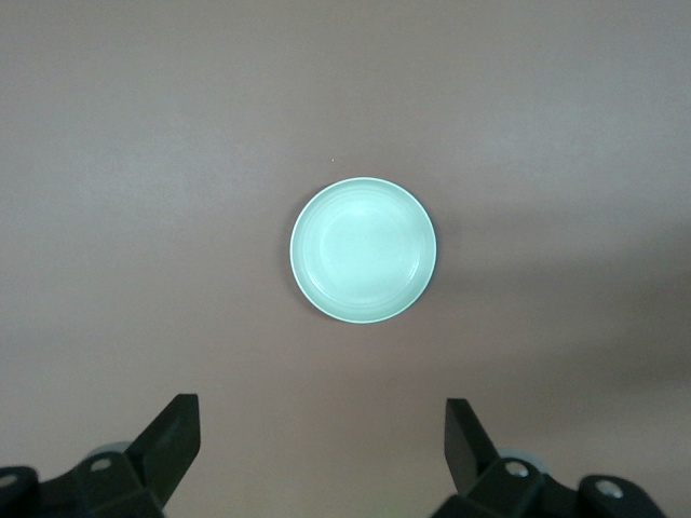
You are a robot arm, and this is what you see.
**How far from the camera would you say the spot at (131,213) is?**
Approximately 52.8 cm

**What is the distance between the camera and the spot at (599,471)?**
Approximately 61.4 cm

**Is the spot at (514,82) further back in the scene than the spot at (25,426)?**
No

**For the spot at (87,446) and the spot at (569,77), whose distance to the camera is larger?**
The spot at (87,446)

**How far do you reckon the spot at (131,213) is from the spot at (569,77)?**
Approximately 56.4 cm

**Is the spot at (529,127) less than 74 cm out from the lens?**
Yes

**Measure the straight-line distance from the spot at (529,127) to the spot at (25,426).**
Approximately 77.6 cm

